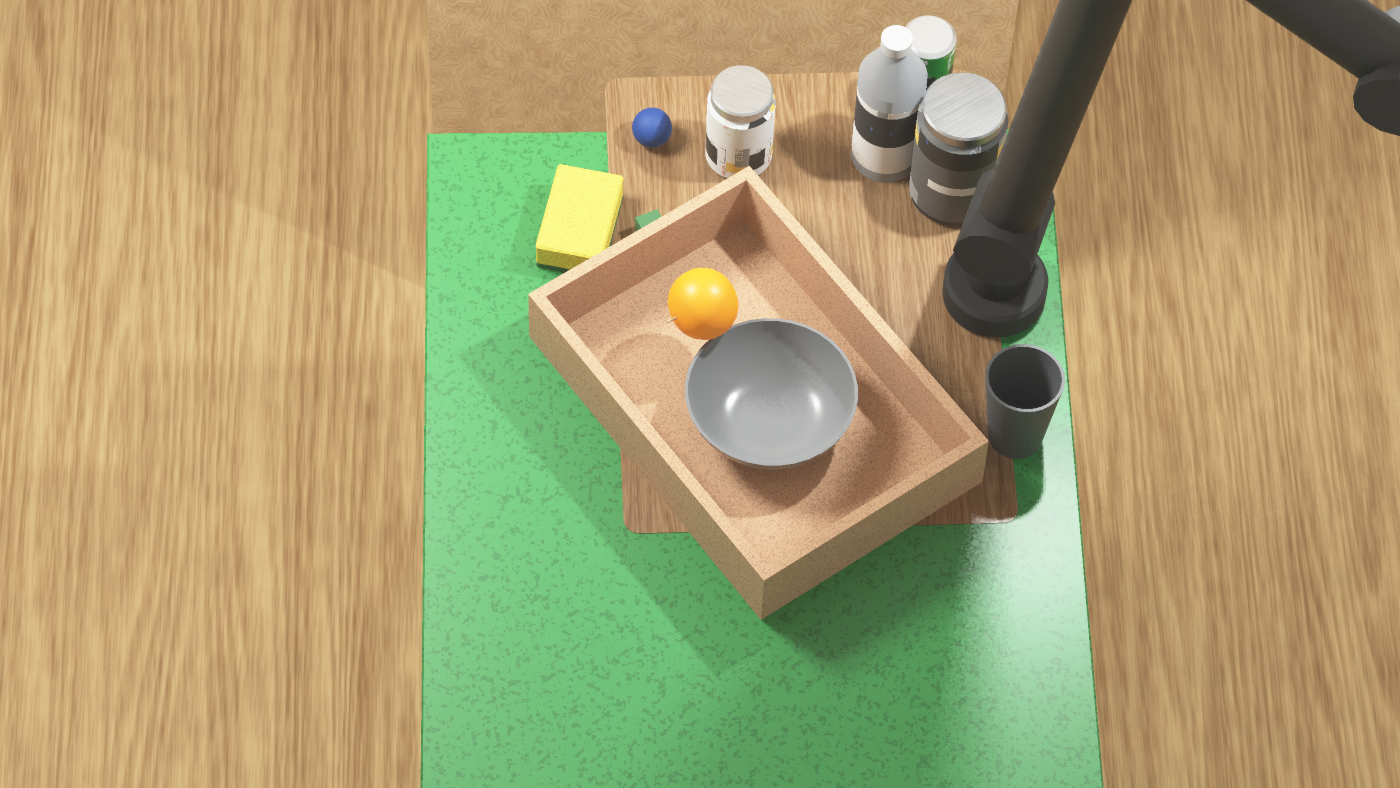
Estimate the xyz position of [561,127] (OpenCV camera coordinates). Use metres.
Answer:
(-0.156, -0.300, 4.688)

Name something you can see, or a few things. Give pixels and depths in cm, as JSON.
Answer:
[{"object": "jar", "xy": [740, 121], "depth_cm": 403.6}, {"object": "cup", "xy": [1021, 398], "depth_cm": 396.6}]

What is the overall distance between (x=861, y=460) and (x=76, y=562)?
1.204 metres

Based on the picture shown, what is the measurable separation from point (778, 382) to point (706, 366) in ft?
0.246

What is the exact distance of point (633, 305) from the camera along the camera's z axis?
4039 millimetres

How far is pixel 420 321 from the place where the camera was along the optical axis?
4.960m

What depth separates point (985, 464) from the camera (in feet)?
12.983

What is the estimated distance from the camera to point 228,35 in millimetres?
5175

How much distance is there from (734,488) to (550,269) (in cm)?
30.5

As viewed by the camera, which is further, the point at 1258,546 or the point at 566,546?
the point at 1258,546

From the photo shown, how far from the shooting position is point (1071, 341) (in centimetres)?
496.6

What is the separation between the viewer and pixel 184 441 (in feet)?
15.961

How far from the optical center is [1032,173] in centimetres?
381.9

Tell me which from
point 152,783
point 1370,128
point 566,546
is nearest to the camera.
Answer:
point 566,546

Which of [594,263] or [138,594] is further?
[138,594]

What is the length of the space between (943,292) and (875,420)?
0.516 ft

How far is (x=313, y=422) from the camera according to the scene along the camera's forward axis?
4883 mm

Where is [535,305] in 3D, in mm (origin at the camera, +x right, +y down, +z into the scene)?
(-156, -84, 3956)
